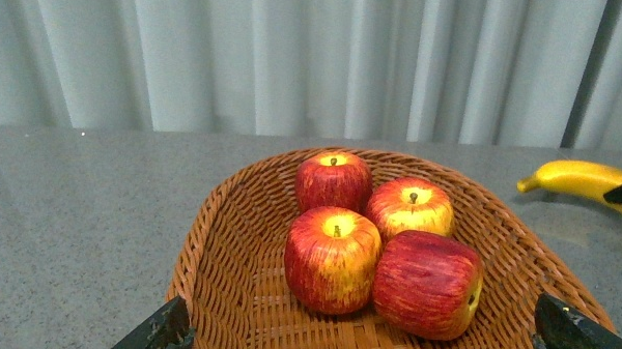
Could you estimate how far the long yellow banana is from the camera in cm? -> The long yellow banana sits about 44.0 centimetres away.
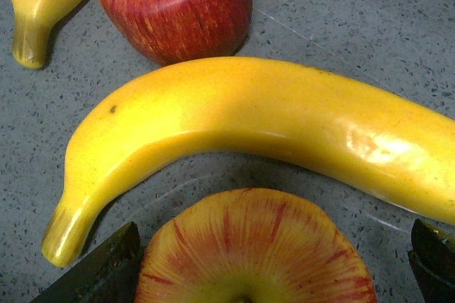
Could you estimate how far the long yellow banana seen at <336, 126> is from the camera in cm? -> The long yellow banana seen at <336, 126> sits about 11.7 centimetres away.
